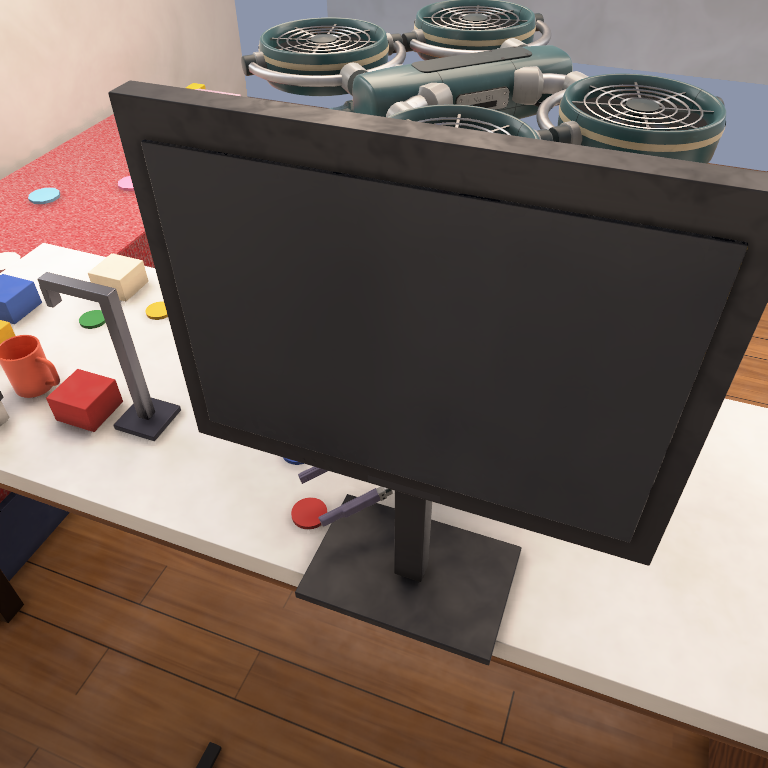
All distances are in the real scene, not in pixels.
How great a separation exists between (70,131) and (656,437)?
277.4cm

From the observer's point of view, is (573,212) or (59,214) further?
(59,214)

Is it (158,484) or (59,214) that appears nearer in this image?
(158,484)

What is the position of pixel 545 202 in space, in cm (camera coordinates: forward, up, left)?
(56.2, 14.6, -13.0)

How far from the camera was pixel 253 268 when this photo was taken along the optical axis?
715 mm

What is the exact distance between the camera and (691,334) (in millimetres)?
582

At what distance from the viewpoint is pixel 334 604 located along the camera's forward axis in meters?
1.024

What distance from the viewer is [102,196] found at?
2.322m

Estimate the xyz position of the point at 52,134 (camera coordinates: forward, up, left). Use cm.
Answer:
(267.0, 95.7, 127.2)

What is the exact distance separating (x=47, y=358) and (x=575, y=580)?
1135 millimetres

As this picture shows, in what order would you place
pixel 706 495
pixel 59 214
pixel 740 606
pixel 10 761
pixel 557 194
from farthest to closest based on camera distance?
pixel 59 214 > pixel 10 761 > pixel 706 495 > pixel 740 606 > pixel 557 194

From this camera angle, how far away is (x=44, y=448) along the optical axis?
1.277m

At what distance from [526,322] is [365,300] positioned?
16.0 centimetres

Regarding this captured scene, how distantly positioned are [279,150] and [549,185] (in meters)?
0.240

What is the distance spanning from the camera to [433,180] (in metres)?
0.585

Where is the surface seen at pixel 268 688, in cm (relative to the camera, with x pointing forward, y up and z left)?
(171.1, -74.8, 28.4)

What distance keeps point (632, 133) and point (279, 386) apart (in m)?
0.597

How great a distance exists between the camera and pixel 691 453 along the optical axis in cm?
67.1

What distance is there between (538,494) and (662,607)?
410mm

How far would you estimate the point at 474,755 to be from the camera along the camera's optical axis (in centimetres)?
159.5

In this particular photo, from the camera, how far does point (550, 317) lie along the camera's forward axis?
622 mm

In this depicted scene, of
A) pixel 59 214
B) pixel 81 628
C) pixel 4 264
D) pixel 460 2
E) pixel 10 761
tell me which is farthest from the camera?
pixel 59 214

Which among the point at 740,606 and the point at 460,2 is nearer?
the point at 740,606
